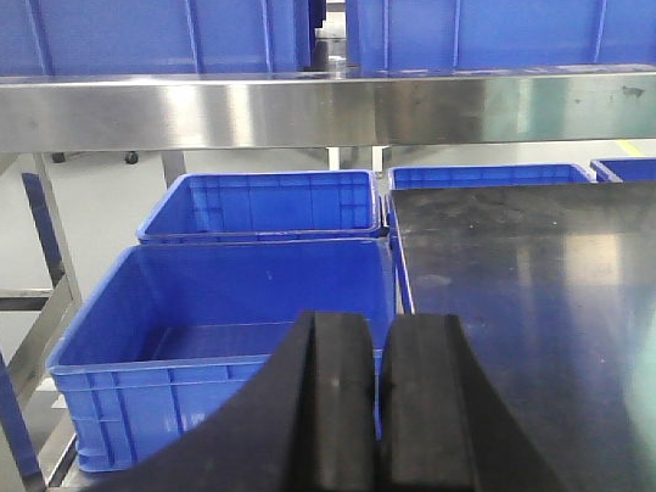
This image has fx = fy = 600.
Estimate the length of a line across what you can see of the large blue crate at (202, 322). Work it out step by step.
Real span ~ 53.7 cm
Edges: (59, 390), (377, 241)
Span in the image = sqrt((377 - 59)**2 + (390 - 241)**2) = 351 px
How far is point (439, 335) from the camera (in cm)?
10.5
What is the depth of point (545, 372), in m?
0.330
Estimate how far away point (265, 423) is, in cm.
7.9
